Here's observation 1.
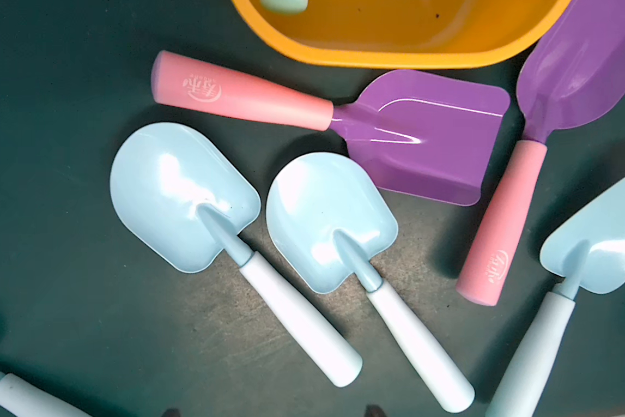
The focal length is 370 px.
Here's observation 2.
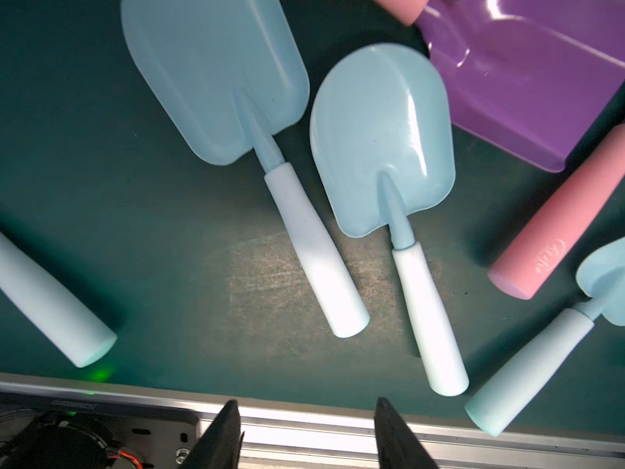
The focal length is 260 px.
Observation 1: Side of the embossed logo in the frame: left.
